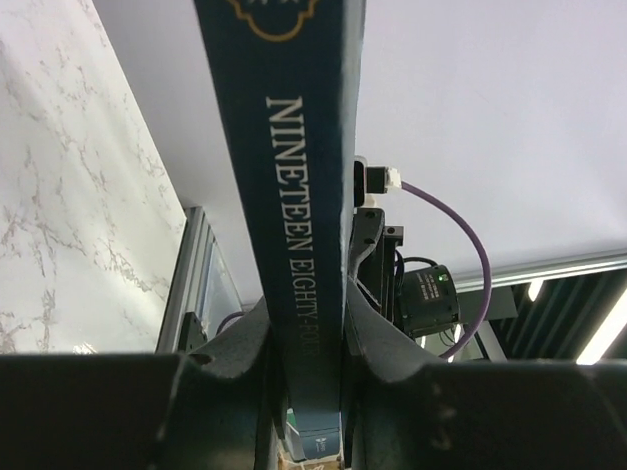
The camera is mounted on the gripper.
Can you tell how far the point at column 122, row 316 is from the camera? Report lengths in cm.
36.7 cm
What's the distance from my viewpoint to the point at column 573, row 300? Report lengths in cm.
290.8 cm
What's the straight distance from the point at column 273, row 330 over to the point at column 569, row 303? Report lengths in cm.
351.9 cm
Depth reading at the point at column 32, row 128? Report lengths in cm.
28.2 cm
